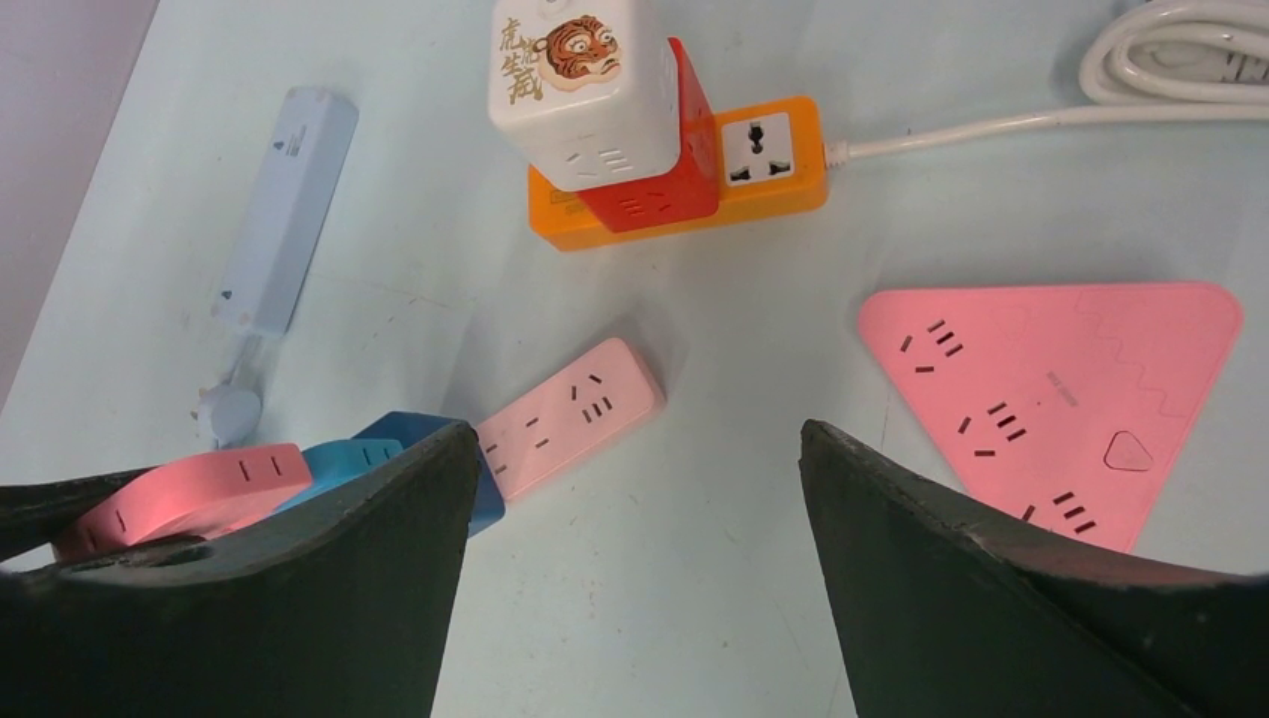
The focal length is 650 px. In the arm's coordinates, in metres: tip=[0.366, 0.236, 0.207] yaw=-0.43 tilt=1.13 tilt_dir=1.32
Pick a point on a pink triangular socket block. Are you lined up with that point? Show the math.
Pink triangular socket block: at (1055, 377)
Where the gripper would land if lowered straight down: (770, 471)
Offset right in the image ≈ 0.121 m
Offset up in the image ≈ 0.034 m
Image right, in the arm's axes = (cos(yaw), sin(yaw)) = (cos(-0.43), sin(-0.43)) = (0.909, -0.417)
Image up, in the arm's axes = (-sin(yaw), cos(yaw)) = (0.417, 0.909)
Move = offset right × image right + offset up × image up = 0.121 × (0.909, -0.417) + 0.034 × (0.417, 0.909) = (0.124, -0.020) m
New position = tip + move = (0.366, 0.236) + (0.124, -0.020) = (0.490, 0.216) m
Distance to move = √(0.124² + (-0.020)²) = 0.126 m
Lined up (within 0.02 m)? 0.126 ≥ 0.02, so no
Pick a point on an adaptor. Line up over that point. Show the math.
Adaptor: at (584, 74)
Where the gripper would land if lowered straight down: (770, 471)
Offset right in the image ≈ -0.032 m
Offset up in the image ≈ 0.124 m
Image right, in the arm's axes = (cos(yaw), sin(yaw)) = (cos(-0.43), sin(-0.43)) = (0.909, -0.417)
Image up, in the arm's axes = (-sin(yaw), cos(yaw)) = (0.417, 0.909)
Move = offset right × image right + offset up × image up = -0.032 × (0.909, -0.417) + 0.124 × (0.417, 0.909) = (0.023, 0.126) m
New position = tip + move = (0.366, 0.236) + (0.023, 0.126) = (0.389, 0.362) m
Distance to move = √(0.023² + 0.126²) = 0.128 m
Lined up already (within 0.02 m)? 0.128 ≥ 0.02, so no
